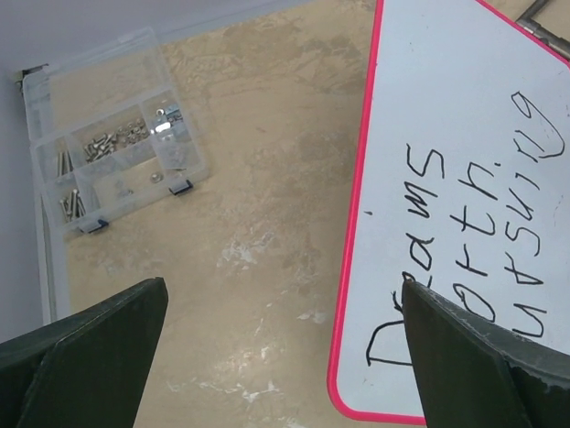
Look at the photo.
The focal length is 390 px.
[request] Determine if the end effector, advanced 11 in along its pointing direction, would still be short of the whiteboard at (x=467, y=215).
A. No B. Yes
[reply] A
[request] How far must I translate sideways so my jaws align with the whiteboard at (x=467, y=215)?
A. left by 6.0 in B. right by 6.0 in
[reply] B
